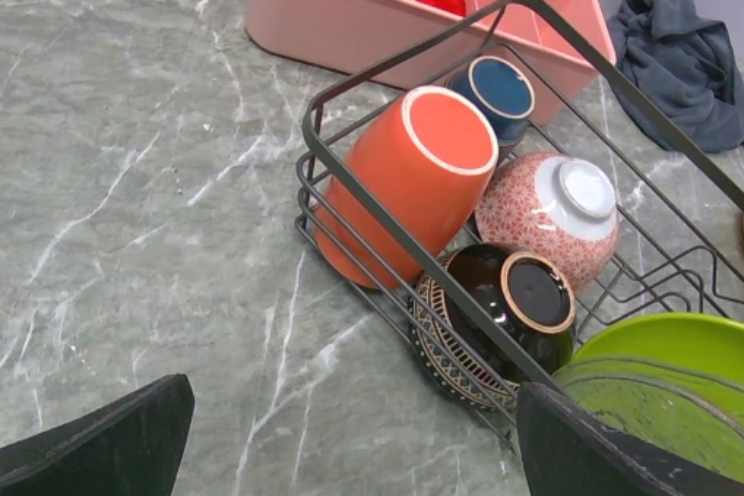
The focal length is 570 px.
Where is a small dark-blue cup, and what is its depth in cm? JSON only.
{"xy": [488, 82], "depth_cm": 36.3}
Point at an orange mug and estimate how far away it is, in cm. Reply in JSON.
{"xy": [424, 158], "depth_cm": 28.0}
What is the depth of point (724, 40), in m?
0.628
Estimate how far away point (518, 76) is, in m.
0.376
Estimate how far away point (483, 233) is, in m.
0.417
